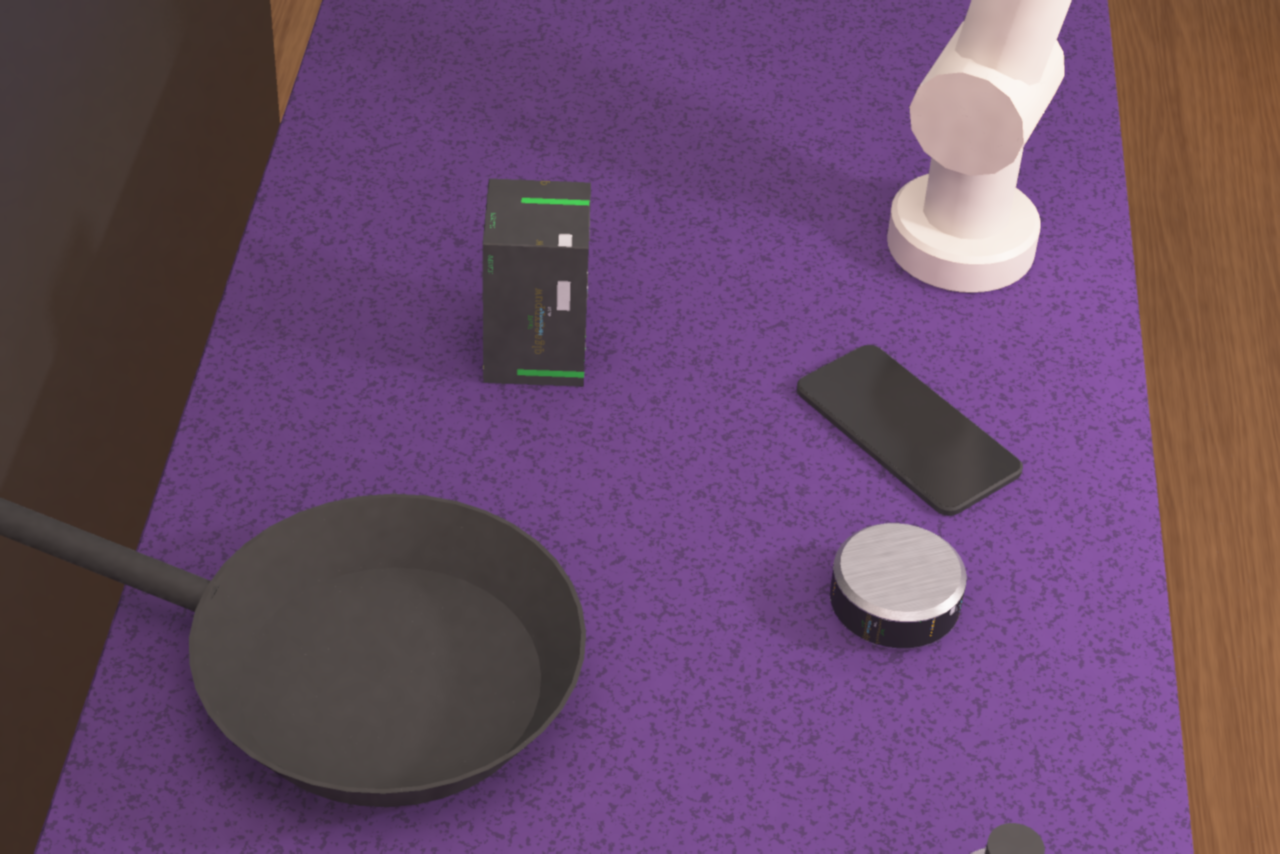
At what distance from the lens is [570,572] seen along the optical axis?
1521 mm

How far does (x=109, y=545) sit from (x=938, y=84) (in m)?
0.652

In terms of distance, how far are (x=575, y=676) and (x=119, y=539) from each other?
69.8 centimetres

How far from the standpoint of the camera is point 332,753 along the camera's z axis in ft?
4.596

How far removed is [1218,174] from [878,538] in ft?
6.610

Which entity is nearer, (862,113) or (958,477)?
(958,477)

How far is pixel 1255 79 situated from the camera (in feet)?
11.578

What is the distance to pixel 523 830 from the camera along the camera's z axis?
1371 millimetres

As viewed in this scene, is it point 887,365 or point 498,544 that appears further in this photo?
point 887,365

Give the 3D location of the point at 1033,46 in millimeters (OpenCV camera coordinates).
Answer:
(272, -263, 1611)

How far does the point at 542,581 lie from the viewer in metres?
1.471

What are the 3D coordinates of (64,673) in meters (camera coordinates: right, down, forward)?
(-0.453, 0.194, 1.836)

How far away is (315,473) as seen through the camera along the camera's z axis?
1577 mm

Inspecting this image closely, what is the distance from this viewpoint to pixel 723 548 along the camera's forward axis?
1.542m

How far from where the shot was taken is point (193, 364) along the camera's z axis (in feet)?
7.155

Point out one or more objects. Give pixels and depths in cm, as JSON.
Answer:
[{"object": "box", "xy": [535, 282], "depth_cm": 158.3}, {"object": "phone", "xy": [909, 429], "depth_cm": 162.0}]

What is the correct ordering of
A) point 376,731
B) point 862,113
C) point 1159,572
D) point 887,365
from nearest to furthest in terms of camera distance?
point 376,731, point 1159,572, point 887,365, point 862,113

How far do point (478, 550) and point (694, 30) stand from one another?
25.60 inches
